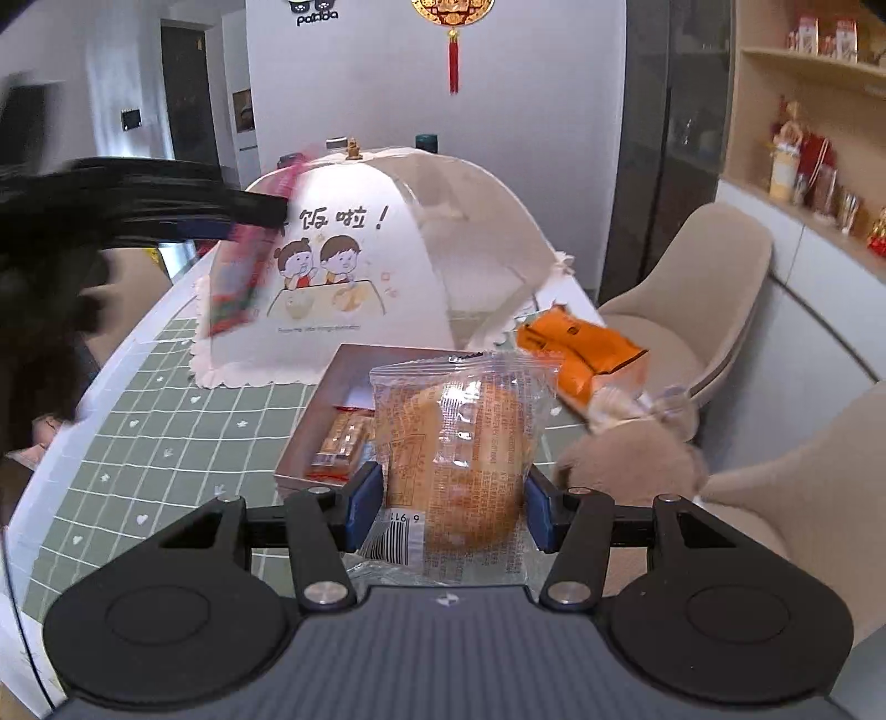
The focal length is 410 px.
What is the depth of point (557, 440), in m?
0.445
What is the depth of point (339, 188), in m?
0.541
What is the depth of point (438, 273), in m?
0.522
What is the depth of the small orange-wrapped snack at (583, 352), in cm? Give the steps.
True size ~ 9.2 cm
Endpoints: (559, 393), (600, 326)
Size in the image = sqrt((600 - 559)**2 + (393 - 326)**2) = 79 px
Depth = focal length * true size / size in the image = 410 * 9.2 / 79 = 47.7 cm
